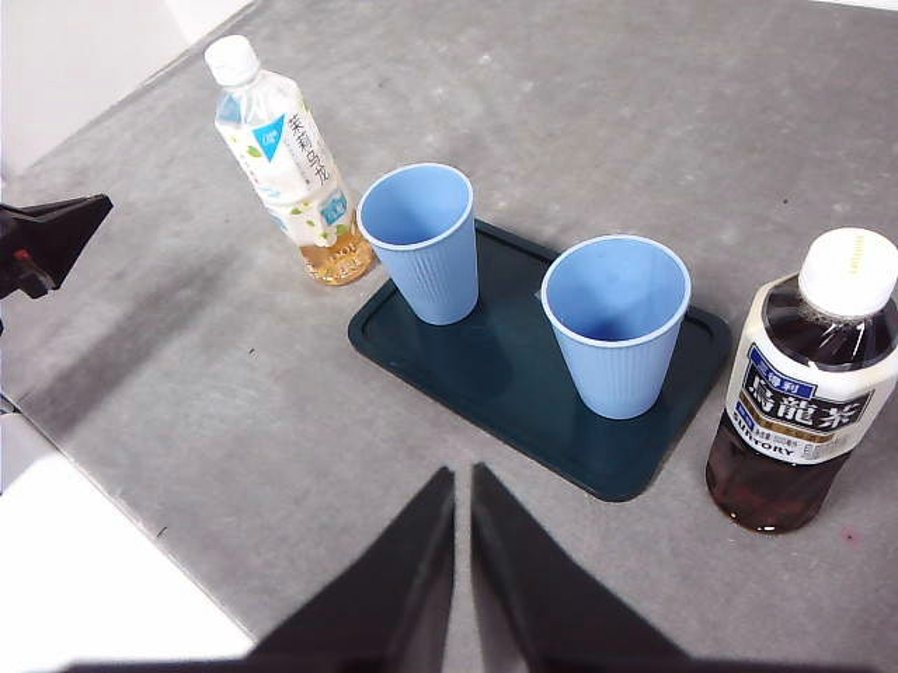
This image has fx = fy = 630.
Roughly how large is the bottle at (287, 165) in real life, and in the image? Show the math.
Actual size ≈ 20.8 cm
Edge pixels: (221, 38), (347, 281)
Apparent size = √((347 − 221)² + (281 − 38)²) = 274 px
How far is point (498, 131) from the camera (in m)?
0.639
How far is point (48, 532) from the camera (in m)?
0.474
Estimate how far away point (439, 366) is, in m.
0.487
